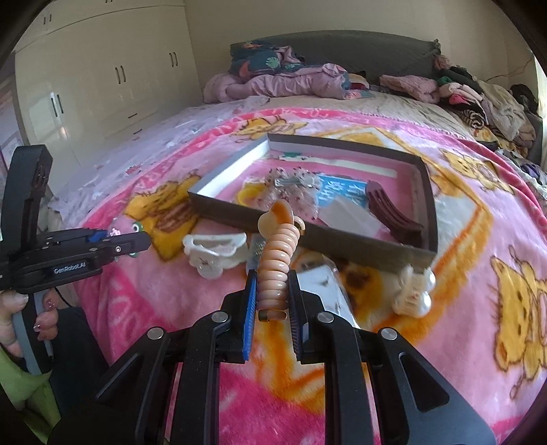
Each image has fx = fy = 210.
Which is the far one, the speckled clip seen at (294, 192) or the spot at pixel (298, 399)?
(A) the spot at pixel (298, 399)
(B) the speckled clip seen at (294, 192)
(B)

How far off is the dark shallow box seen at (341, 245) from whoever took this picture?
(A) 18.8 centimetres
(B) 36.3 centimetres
(A)

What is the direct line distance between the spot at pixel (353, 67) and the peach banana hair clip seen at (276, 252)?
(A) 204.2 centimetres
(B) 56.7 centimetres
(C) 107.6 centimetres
(A)

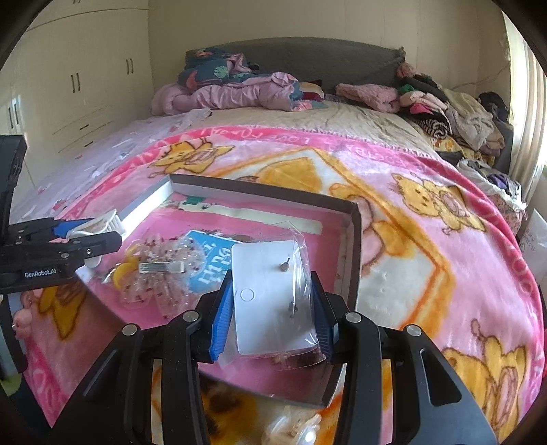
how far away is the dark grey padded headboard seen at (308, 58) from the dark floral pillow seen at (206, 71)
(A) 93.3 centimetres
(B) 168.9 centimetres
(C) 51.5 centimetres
(A)

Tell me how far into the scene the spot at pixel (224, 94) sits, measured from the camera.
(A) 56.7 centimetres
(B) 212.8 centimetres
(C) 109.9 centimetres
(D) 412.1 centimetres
(C)

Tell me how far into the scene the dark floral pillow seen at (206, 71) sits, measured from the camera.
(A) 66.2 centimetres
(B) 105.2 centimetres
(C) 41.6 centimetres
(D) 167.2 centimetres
(B)

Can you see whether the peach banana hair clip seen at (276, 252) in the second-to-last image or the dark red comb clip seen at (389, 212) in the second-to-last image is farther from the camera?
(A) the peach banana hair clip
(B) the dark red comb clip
(B)

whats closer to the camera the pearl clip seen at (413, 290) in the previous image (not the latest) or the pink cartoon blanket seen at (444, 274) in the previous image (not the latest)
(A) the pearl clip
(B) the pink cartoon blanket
(A)

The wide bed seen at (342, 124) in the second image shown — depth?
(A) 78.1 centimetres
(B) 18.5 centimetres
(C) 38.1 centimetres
(A)

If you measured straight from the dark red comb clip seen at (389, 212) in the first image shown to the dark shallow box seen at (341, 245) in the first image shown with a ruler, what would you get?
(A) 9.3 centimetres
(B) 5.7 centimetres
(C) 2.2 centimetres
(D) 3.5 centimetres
(A)

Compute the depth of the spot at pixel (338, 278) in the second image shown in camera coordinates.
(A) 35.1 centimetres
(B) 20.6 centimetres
(B)

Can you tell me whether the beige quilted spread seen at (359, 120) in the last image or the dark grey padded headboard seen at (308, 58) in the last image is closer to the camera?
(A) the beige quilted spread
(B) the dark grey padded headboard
(A)

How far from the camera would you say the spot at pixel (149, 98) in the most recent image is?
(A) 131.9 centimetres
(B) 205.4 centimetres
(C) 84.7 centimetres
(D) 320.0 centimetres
(B)

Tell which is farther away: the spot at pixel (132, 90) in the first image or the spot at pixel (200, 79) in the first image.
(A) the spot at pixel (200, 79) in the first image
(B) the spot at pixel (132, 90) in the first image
(A)

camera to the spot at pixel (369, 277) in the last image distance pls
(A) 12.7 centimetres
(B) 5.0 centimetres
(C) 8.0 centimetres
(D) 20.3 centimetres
(D)

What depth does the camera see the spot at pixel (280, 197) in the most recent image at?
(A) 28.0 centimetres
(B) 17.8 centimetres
(A)

